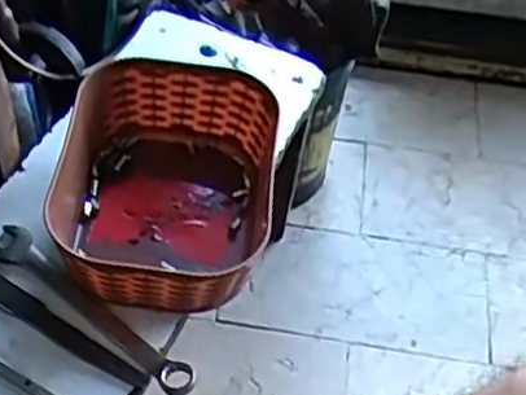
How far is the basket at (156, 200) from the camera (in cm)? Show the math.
Edge pixels: (160, 60), (160, 310)
Physical size ≈ 19.9 cm
Size in the image = 310 − 60 = 250 px
Focal length ≈ 800 px
Distance from the camera = focal length × physical size ÷ size in the image = 800 × 19.9 ÷ 250 = 63.7 cm
